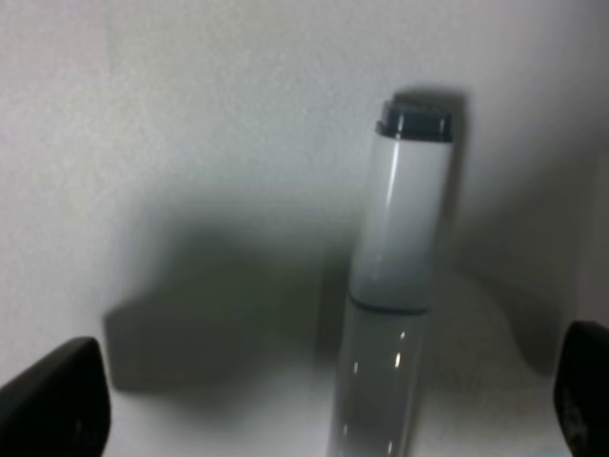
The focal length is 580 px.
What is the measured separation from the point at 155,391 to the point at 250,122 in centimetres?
7.2

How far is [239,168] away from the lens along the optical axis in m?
0.129

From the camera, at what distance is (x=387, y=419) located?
132 mm

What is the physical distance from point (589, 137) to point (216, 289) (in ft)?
0.290

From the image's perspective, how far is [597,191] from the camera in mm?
127

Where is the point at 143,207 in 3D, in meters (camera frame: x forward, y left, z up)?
(0.133, 0.037, 0.004)

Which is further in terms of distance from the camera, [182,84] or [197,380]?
[197,380]

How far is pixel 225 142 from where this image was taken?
0.417ft

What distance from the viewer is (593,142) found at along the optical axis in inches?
4.85

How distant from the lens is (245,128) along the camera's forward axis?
0.126 m

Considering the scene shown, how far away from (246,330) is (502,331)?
0.061m

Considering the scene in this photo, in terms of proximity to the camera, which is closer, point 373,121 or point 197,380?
point 373,121

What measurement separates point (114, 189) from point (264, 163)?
3.5 centimetres

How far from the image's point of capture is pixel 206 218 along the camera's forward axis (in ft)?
0.435

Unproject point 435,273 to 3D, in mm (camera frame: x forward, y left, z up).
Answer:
(132, -30, -11)

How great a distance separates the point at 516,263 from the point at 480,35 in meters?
0.051

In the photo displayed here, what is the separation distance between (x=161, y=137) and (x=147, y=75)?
13 mm

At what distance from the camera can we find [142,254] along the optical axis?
0.135 metres

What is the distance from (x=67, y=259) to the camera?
138 millimetres

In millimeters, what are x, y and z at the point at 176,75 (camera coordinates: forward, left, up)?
(123, 27, 32)
